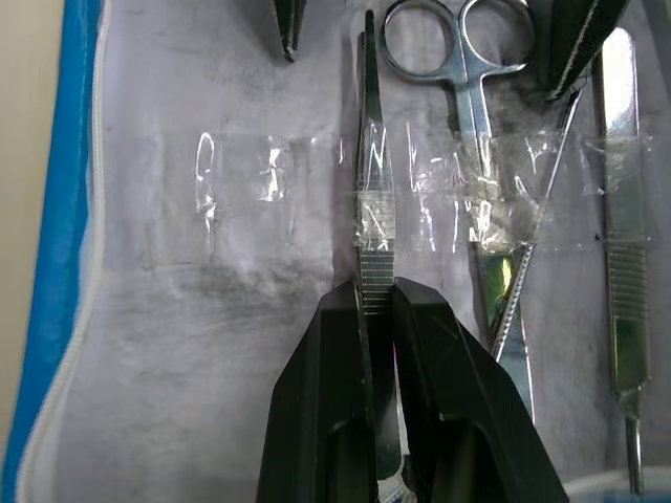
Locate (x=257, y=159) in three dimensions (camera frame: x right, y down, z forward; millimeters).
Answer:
(-21, -24, 110)

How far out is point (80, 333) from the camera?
0.099 meters

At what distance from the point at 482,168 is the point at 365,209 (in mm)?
34

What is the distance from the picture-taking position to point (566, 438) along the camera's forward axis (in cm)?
10.0

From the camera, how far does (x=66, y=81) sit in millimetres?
106

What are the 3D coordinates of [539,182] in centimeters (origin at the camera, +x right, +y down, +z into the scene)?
(5.4, -1.8, 10.9)

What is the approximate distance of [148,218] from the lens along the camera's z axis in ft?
0.351

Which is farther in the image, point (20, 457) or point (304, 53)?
point (304, 53)

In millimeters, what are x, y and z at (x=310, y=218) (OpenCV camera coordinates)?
(-6, -8, 107)

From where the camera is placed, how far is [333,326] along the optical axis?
0.246 feet

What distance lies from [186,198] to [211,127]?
21 millimetres

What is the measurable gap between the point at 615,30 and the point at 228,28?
110mm

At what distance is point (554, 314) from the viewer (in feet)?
0.342

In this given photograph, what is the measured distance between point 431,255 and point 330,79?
0.183 ft

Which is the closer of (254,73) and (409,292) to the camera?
(409,292)

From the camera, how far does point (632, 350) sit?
0.102m

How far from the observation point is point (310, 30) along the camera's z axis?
11.7 cm

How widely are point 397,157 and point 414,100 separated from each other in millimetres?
18

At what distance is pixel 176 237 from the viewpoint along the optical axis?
0.107 meters
